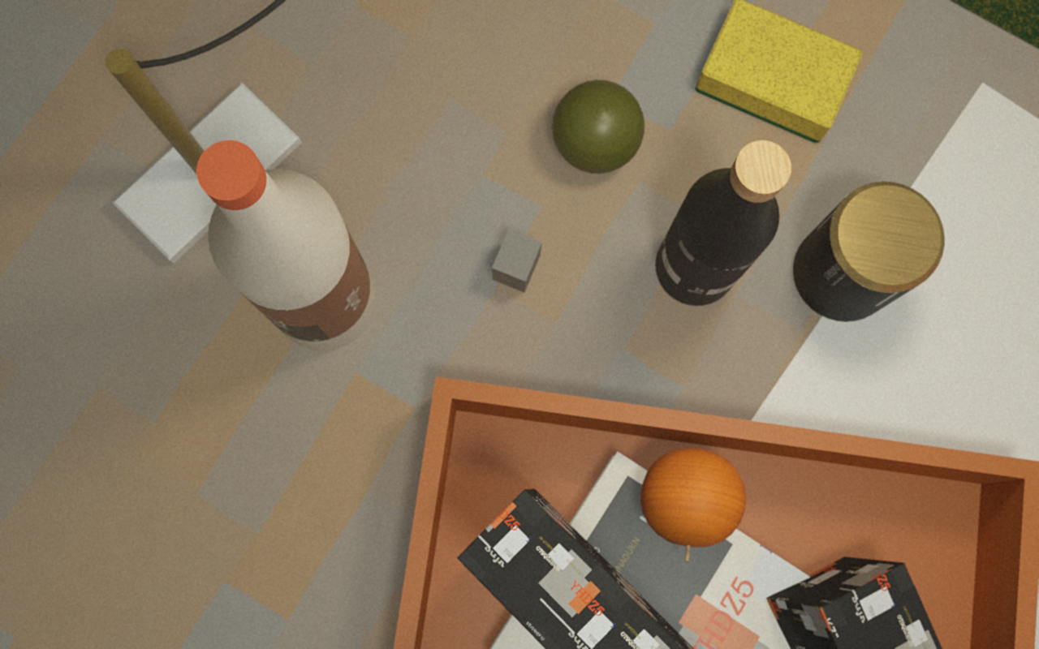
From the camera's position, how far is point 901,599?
28.61 inches

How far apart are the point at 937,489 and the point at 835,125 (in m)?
0.277

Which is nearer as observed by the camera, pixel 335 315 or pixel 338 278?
pixel 338 278

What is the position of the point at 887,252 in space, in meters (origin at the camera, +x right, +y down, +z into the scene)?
(0.235, -0.046, 0.754)

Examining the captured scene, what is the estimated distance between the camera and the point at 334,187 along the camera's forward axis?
873 millimetres

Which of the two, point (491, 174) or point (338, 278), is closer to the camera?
point (338, 278)

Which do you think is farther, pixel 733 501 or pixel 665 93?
pixel 665 93

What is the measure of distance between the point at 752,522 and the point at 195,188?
0.465m

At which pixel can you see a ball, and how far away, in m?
(598,126), 0.816 m

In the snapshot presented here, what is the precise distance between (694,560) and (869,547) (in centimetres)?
13.3

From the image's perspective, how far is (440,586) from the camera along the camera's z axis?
32.19 inches

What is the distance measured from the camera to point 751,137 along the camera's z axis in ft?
2.899

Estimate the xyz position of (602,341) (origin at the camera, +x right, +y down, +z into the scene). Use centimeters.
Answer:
(6.0, 1.2, 85.4)

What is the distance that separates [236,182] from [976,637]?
582mm

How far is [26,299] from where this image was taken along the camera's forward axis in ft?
2.805

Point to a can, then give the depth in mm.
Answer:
[868, 251], 754 mm

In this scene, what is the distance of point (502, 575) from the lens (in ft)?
1.998

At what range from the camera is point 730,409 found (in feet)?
2.775

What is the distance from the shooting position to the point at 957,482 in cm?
83.5
